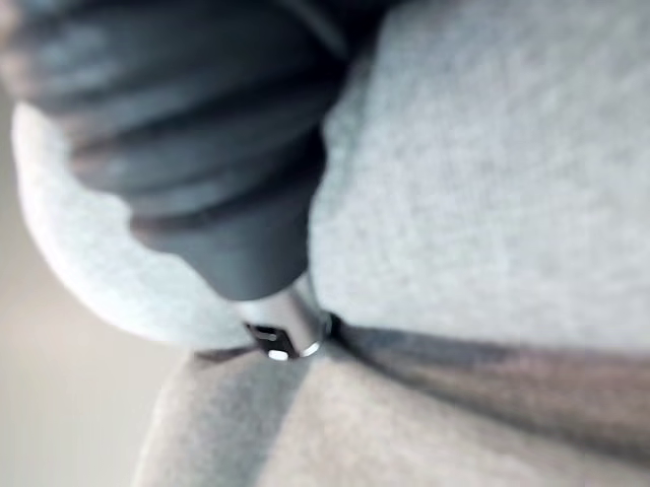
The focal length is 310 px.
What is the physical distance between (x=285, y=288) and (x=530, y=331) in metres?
0.058

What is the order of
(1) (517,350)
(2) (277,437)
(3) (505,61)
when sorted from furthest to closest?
(2) (277,437) → (1) (517,350) → (3) (505,61)

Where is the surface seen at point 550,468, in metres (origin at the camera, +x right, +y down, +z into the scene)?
(0.052, 0.047, 0.066)

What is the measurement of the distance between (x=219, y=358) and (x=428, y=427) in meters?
0.064

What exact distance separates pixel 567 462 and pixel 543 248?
0.156 feet

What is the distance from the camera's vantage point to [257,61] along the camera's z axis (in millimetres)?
51

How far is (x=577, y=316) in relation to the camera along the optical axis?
0.210 feet

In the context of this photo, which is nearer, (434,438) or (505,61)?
(505,61)

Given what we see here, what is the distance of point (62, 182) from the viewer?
0.291 feet

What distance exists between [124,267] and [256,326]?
0.157 ft

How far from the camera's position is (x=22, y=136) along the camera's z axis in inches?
3.44

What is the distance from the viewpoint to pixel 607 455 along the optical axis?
62mm

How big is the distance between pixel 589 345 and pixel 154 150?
0.096 m

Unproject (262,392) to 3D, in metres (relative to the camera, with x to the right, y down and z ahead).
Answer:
(-0.016, 0.041, 0.091)

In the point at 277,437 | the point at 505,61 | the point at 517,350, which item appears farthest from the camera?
the point at 277,437

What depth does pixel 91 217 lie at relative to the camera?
92mm

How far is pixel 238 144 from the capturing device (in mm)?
52

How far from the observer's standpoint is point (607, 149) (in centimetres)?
5.2

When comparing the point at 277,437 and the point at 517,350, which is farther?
the point at 277,437

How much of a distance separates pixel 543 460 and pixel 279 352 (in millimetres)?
66

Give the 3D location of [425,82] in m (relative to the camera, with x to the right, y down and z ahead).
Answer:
(0.022, -0.035, 0.062)

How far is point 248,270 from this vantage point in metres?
0.066
